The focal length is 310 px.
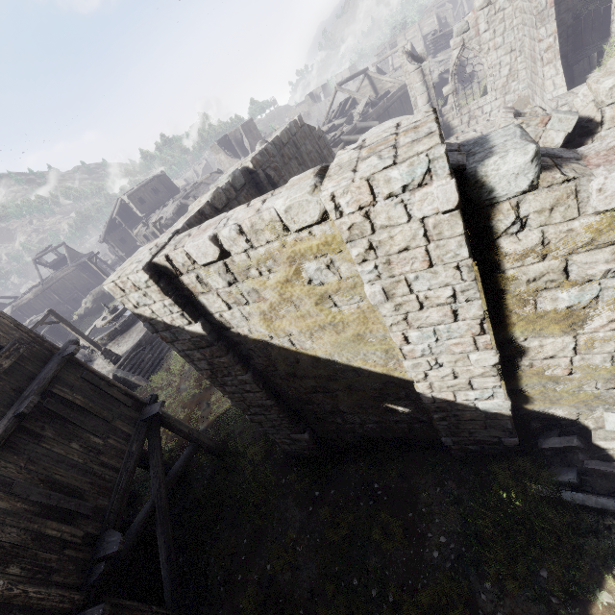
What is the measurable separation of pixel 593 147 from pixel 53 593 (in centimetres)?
1034

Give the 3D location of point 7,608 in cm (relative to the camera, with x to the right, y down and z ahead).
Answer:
(-478, 480, 489)

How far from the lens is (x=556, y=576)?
4723mm

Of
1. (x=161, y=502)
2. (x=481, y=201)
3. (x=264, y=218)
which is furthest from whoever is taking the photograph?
(x=161, y=502)

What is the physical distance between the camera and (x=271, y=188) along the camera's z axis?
9.18m

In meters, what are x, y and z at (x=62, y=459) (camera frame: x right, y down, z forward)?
(-5.29, 3.30, 6.66)

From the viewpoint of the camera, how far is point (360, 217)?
11.4ft

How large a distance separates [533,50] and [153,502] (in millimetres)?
23455

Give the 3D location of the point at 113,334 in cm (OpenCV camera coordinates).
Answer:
(-1460, 207, 2319)

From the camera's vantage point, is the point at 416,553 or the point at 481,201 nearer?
the point at 481,201

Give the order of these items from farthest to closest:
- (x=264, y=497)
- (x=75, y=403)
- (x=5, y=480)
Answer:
(x=264, y=497), (x=75, y=403), (x=5, y=480)

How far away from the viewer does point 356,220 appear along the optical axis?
3.51m

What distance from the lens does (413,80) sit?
57.4ft

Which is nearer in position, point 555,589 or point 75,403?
point 555,589

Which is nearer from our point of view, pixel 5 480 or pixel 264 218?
pixel 264 218

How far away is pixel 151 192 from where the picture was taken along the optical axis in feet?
136

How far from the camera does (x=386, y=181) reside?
3133 millimetres

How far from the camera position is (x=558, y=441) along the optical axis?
557 centimetres

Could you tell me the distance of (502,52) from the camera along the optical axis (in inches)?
640

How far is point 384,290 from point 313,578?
7.13 m

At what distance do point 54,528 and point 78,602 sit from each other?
1.35 metres

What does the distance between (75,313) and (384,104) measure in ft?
162

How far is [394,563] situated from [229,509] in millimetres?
5691
